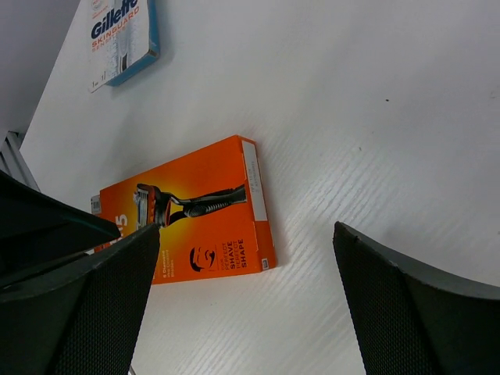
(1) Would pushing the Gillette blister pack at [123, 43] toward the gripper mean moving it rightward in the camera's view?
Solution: yes
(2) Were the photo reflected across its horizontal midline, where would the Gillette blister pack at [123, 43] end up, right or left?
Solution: left
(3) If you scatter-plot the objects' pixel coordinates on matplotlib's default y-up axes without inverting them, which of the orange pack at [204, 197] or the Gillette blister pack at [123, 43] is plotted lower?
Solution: the Gillette blister pack
